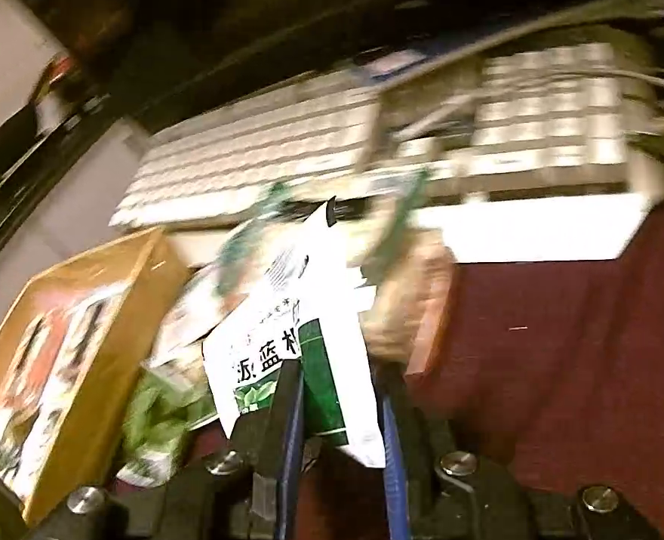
shallower of the spot at 272,493 and the spot at 481,193: The spot at 272,493
camera depth of the spot at 415,385: 169 mm
range the spot at 345,511 to the spot at 481,193: 153 mm
